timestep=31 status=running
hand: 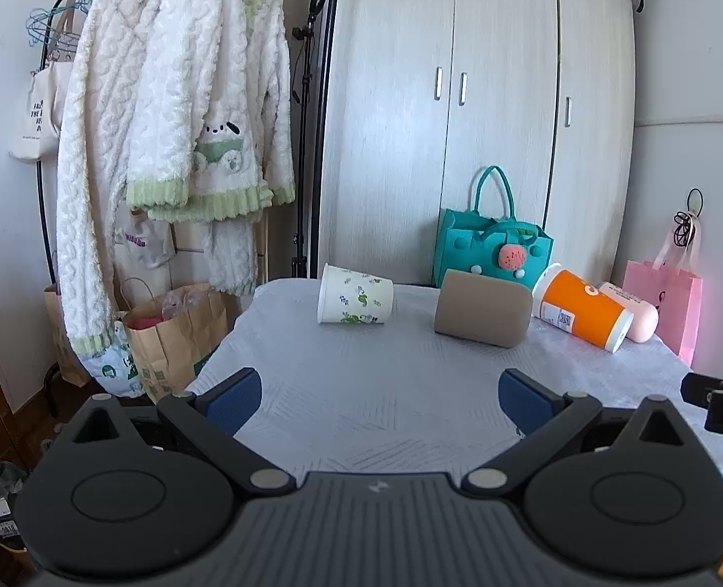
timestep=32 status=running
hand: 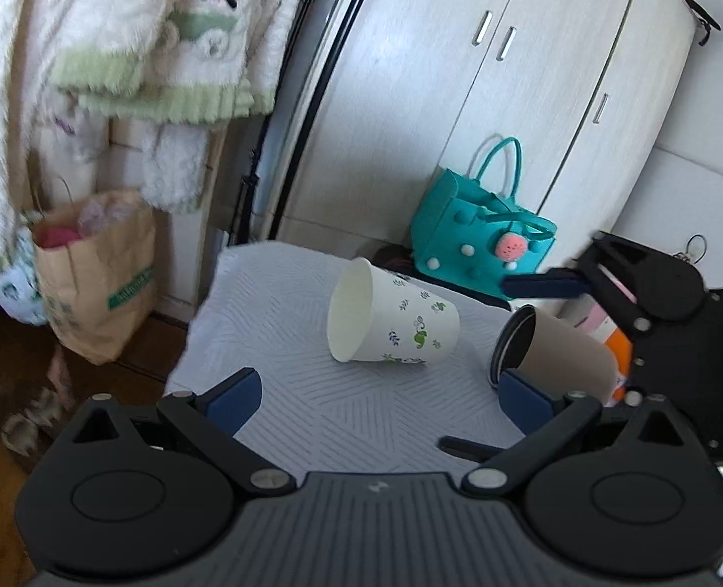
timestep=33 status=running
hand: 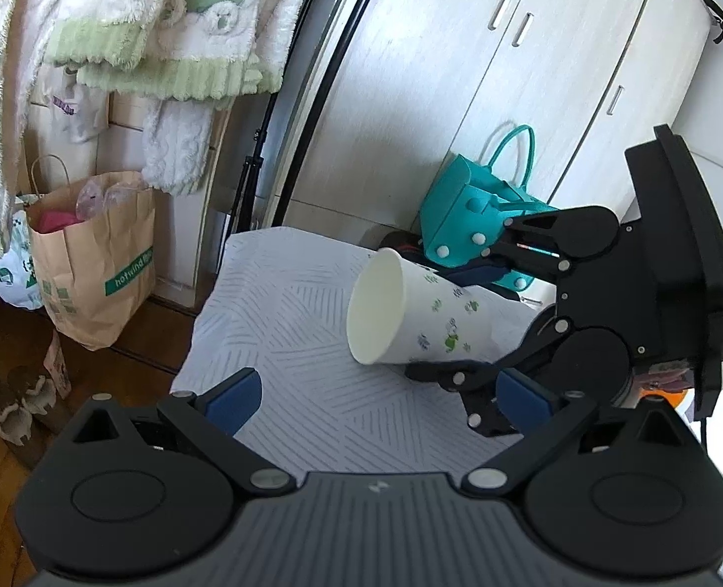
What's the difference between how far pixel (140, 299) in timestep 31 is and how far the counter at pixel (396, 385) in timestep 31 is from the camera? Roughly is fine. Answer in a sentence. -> Pixel (140, 299) in timestep 31 is farther by 90 cm.
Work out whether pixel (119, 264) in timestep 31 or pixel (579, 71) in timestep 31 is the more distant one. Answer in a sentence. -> Pixel (119, 264) in timestep 31 is further.
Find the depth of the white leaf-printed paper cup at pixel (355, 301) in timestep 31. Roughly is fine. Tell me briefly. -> Estimated at 40 cm.
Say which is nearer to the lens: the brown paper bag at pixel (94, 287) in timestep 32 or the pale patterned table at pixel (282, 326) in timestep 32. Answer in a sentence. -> The pale patterned table sits closer.
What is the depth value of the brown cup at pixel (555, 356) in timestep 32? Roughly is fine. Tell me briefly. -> Approximately 25 cm.
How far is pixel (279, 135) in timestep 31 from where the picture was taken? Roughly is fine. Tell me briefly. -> Roughly 86 cm from the viewpoint.
